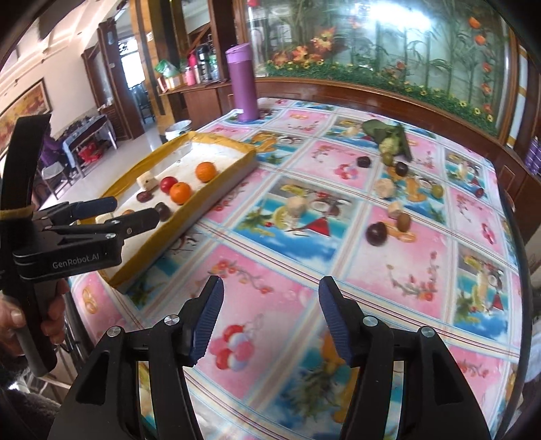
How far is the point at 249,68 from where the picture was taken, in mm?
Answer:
409 millimetres
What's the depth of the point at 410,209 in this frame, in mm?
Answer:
251 millimetres
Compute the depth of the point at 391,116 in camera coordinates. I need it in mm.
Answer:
938 millimetres
